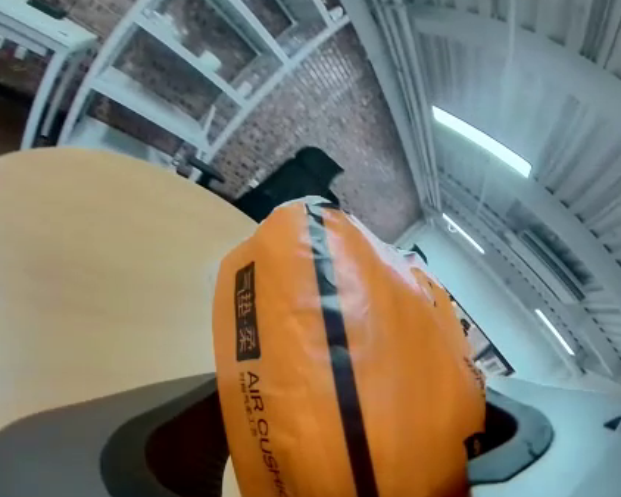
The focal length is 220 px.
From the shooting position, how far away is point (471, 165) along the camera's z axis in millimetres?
2938

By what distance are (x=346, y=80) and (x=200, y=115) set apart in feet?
5.191

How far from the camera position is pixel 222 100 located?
181.3cm

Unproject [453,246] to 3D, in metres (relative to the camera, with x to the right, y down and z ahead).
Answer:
(3.567, -0.087, 4.889)

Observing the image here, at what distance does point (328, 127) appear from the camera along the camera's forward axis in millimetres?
2562

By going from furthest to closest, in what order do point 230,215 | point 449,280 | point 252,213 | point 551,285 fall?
point 449,280 > point 551,285 > point 252,213 > point 230,215

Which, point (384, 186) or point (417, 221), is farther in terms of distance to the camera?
point (417, 221)

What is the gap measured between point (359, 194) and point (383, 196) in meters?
0.681

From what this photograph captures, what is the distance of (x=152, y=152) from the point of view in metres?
1.700

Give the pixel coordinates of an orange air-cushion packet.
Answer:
(345, 397)

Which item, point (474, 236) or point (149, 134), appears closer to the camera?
point (149, 134)

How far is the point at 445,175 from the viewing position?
3.992 metres

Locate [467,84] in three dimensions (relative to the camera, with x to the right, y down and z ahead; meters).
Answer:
(1.644, -1.858, 1.790)

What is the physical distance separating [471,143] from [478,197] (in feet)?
5.357

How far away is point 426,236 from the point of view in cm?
535.2

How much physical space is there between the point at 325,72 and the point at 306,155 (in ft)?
5.206

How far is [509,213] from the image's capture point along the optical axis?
2.824m

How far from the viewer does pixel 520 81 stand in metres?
1.176
